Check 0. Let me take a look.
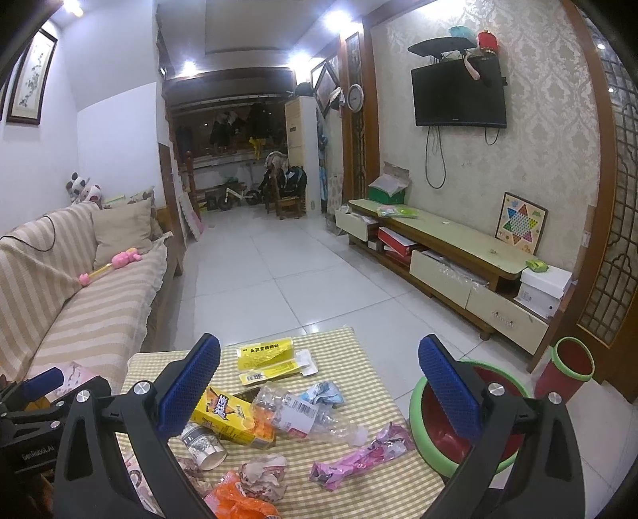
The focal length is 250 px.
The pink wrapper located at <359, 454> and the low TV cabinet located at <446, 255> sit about 1.23 m from each other.
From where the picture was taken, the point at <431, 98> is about 1.28 m away.
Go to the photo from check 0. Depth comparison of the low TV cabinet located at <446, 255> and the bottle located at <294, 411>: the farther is the low TV cabinet.
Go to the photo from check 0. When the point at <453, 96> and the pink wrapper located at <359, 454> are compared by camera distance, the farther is the point at <453, 96>.
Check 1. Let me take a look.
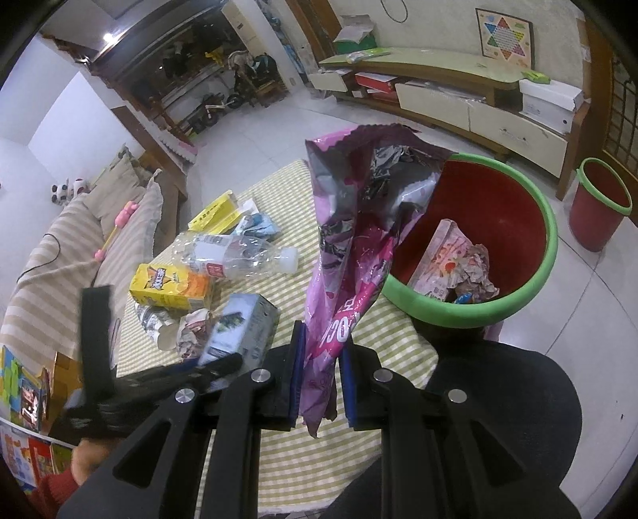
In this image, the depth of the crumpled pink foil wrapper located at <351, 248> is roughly 0.09 m.
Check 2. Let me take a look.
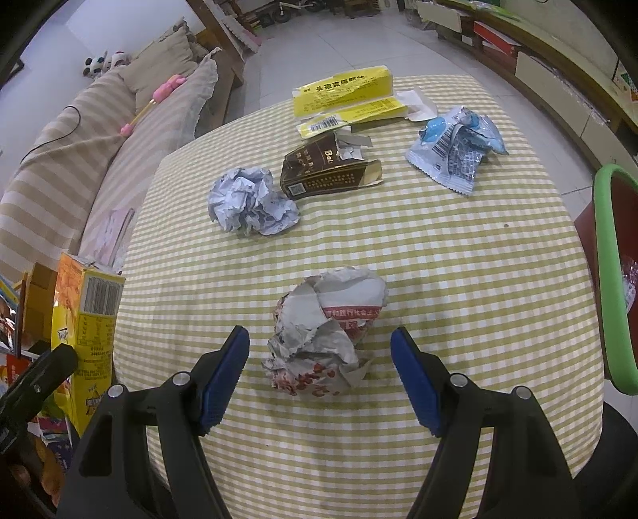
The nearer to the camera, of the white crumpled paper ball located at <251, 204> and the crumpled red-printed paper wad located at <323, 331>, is the crumpled red-printed paper wad.
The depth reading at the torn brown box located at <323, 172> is 0.19 m.
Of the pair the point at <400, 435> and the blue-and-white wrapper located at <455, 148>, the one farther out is the blue-and-white wrapper located at <455, 148>.
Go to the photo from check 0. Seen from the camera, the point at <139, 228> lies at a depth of 1.33 m.
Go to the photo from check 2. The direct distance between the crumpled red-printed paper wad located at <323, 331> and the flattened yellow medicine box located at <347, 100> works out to 0.23 m.
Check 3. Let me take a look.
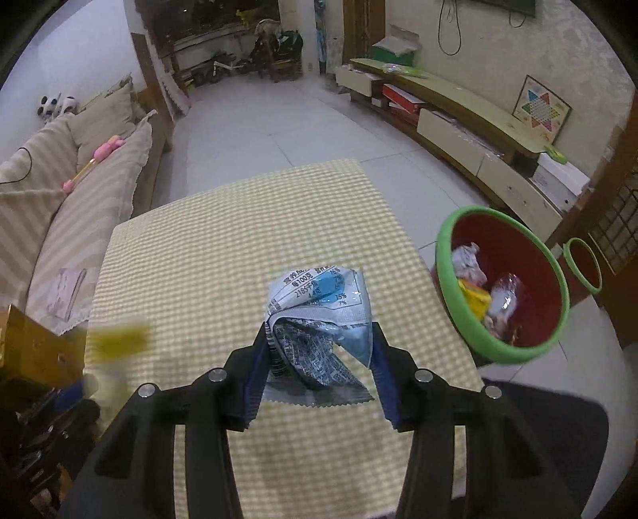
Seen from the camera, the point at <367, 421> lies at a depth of 0.21 m.
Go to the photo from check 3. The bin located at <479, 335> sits 0.23 m from the camera.
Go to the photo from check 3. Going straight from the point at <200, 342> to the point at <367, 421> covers 0.21 m.
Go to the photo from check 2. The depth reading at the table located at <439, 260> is 0.16 m.
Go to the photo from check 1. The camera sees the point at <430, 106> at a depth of 0.96 m.
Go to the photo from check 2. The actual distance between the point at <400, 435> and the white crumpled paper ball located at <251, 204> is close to 0.20 m.
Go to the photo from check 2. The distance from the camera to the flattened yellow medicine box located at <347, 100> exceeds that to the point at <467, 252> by 0.06 m.
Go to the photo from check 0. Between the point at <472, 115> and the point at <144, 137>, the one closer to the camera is the point at <472, 115>.
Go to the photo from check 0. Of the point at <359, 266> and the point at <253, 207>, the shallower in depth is the point at <359, 266>.
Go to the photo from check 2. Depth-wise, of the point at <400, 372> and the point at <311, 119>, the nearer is the point at <400, 372>.
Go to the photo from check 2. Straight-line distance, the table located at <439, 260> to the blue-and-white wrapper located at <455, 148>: 0.09 m.
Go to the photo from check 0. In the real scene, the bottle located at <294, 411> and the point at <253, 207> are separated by 4.22 m, point to point.
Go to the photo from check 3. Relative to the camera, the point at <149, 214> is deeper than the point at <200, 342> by 0.14 m.
